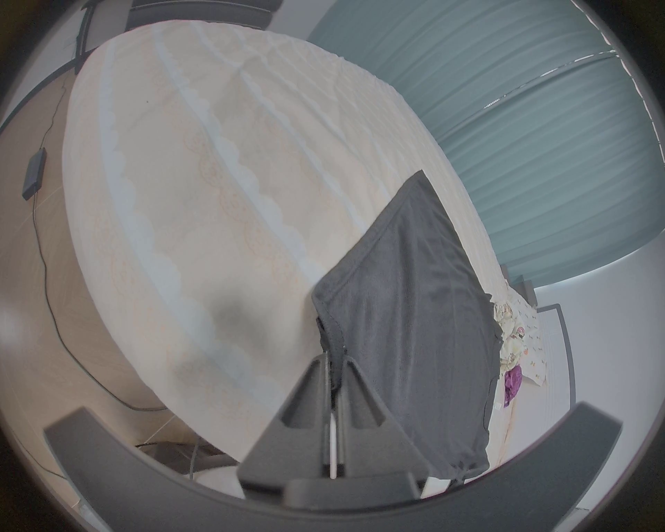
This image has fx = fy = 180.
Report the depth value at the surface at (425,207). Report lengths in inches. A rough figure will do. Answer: 10 inches
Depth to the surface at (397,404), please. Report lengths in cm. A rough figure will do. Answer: 12 centimetres
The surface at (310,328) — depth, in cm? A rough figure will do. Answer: 11 centimetres
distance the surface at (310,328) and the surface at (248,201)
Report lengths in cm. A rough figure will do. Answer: 9 centimetres
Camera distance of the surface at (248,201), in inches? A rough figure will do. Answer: 4 inches
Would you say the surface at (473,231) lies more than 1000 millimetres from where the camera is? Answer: no
